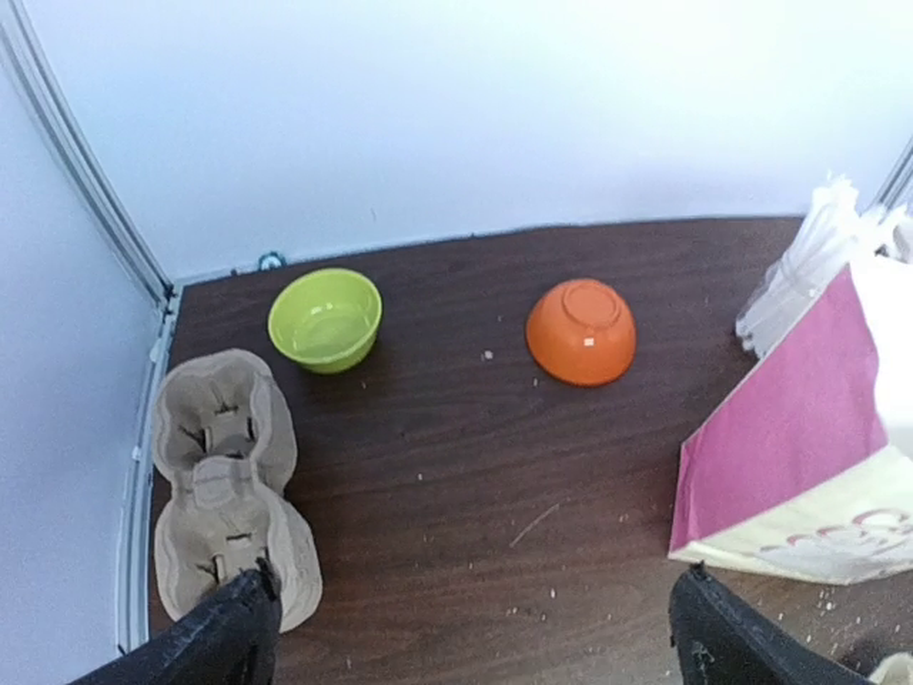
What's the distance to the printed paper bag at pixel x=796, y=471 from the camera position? about 20.8 cm
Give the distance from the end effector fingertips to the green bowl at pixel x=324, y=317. about 43.2 cm
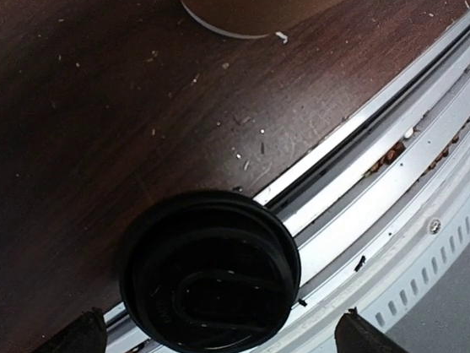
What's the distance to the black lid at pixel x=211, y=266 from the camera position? about 11.5 cm
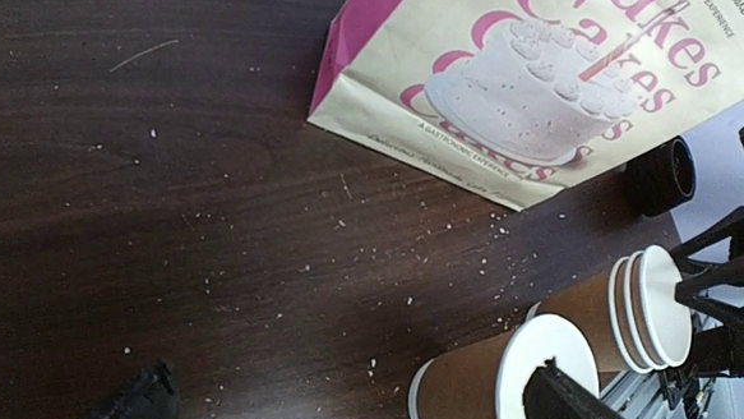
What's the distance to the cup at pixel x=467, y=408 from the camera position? about 18.7 cm
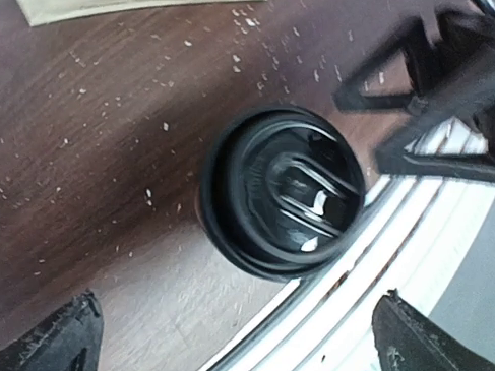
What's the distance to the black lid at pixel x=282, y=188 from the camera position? about 14.8 cm
